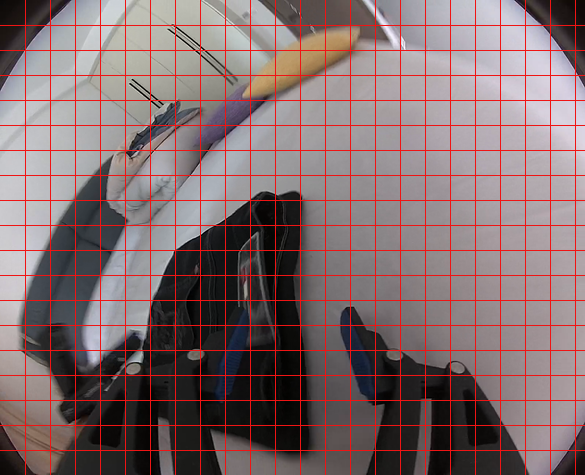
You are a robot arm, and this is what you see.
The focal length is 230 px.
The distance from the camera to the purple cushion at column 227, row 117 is 0.840 meters.
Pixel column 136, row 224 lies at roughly 1.193 meters from the camera.
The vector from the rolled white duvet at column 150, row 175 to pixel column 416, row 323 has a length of 1.149 meters.
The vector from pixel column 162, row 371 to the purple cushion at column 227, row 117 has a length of 1.041 meters.
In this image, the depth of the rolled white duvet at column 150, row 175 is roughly 0.869 meters.
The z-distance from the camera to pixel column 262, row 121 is 0.569 meters.
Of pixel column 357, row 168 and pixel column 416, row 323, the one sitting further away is pixel column 357, row 168.
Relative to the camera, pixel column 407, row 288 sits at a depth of 0.120 meters.
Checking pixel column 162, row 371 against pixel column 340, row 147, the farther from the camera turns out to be pixel column 340, row 147.
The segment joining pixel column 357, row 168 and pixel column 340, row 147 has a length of 0.055 meters.
